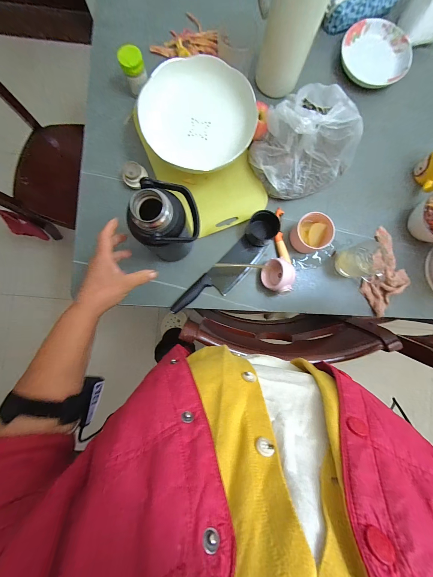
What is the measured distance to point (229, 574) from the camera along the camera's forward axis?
13.1cm

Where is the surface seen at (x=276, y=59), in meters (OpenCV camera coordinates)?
(0.130, -0.496, 0.504)

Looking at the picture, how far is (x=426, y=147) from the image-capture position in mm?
588

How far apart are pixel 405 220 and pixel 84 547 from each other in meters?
0.78

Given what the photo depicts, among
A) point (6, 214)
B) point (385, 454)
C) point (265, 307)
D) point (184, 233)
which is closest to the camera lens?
point (385, 454)

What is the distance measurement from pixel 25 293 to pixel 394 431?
1.92 metres

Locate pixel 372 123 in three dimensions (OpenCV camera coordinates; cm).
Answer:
(38.3, -40.4, 57.3)

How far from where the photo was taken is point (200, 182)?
56.3 centimetres

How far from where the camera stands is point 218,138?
519 mm

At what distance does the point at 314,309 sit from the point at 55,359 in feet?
1.73

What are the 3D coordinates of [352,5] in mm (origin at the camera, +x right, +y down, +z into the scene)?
(330, -686, 565)

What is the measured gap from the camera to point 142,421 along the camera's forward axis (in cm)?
20.7

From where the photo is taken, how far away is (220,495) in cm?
16.1

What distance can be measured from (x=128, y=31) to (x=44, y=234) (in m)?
0.96

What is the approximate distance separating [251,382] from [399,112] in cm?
76.0

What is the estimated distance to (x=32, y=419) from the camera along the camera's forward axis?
28.9cm

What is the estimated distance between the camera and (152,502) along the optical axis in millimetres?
151

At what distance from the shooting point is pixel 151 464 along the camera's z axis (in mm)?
173

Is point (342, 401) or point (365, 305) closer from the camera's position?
point (342, 401)

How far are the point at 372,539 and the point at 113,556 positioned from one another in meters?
0.15

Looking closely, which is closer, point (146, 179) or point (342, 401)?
point (342, 401)

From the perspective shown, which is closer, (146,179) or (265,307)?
(146,179)

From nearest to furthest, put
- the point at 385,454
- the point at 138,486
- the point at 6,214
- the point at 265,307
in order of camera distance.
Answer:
the point at 138,486, the point at 385,454, the point at 265,307, the point at 6,214
